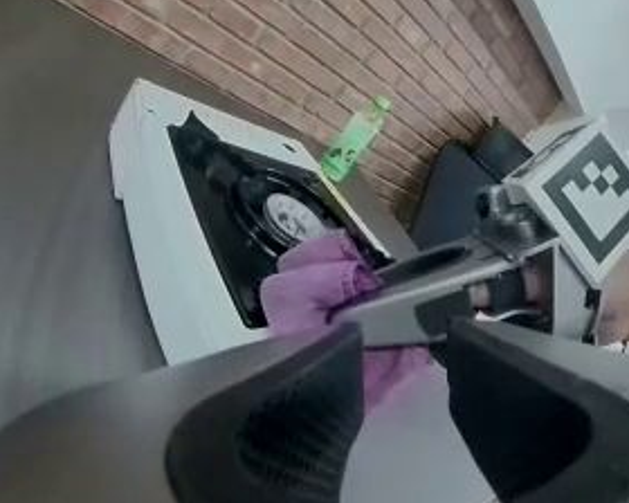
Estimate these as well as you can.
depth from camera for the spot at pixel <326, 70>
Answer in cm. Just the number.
74.3
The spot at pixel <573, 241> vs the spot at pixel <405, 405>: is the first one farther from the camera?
No.
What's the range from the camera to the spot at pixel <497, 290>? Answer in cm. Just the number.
15.7
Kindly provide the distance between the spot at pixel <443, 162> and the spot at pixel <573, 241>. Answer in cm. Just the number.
88.7
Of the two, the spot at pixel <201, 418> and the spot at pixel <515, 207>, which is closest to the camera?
spot at pixel <201, 418>
